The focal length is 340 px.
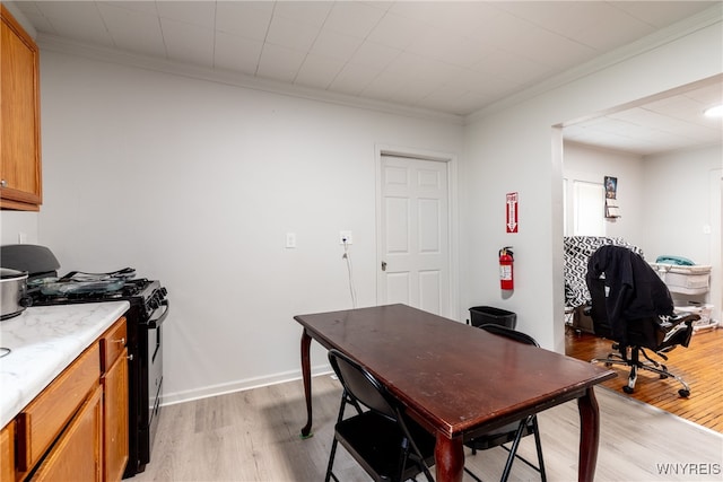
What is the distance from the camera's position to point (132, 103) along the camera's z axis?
2467 millimetres

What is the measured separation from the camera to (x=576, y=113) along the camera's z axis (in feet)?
9.06

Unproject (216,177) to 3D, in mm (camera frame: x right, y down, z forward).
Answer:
(-1146, -500, 2703)

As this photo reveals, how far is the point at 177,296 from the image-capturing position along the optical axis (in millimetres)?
2590

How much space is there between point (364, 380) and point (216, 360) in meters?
1.93

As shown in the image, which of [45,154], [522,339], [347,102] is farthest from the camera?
[347,102]

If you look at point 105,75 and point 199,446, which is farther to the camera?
point 105,75

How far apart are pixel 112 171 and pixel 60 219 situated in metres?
0.45

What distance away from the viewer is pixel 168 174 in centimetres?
257

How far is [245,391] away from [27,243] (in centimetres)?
176

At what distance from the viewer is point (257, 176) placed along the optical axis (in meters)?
2.84

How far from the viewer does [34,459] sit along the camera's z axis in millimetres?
842

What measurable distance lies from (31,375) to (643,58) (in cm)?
350

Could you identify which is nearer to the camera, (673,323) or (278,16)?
(278,16)

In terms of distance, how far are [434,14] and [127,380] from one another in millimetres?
2607

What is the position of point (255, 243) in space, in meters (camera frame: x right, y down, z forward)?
(-0.87, 0.02, 2.84)

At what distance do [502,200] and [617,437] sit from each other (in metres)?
2.11

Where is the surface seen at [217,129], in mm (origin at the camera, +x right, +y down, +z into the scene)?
(-1143, -888, 2717)

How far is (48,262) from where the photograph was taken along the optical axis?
6.75 ft

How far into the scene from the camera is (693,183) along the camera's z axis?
4980mm

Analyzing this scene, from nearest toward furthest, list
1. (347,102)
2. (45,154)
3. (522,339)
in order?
(522,339), (45,154), (347,102)

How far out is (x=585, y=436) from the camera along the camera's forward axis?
1295 millimetres
